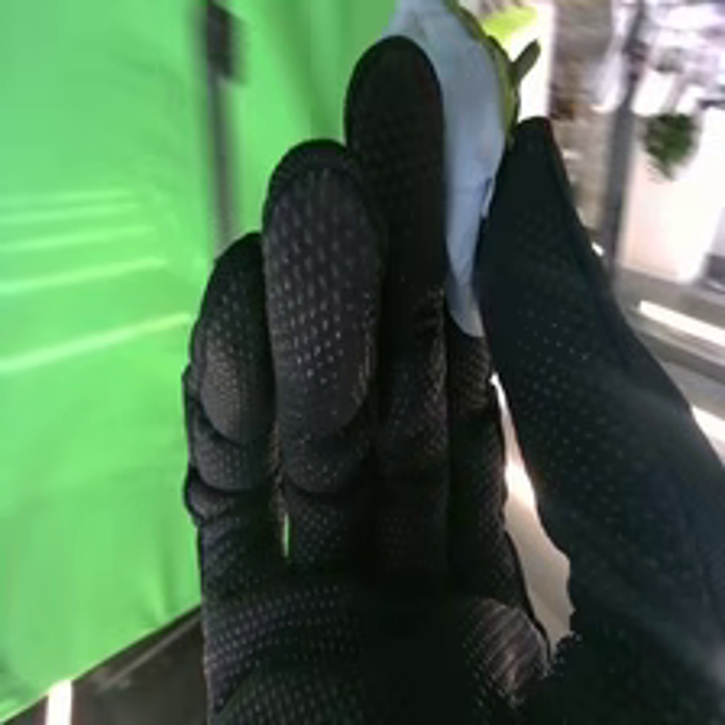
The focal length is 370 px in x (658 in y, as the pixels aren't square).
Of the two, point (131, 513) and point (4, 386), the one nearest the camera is point (4, 386).
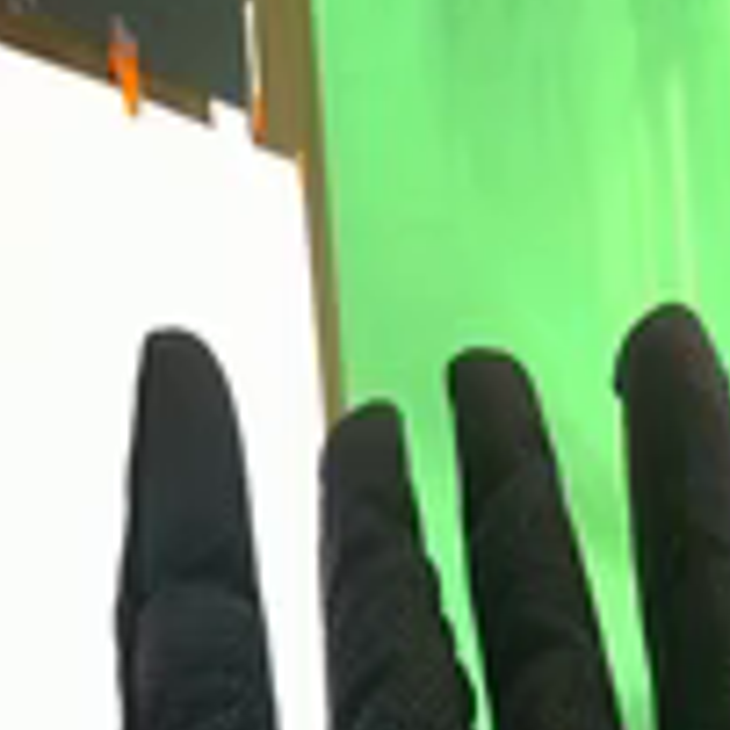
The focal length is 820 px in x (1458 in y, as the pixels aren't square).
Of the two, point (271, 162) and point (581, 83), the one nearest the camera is point (271, 162).
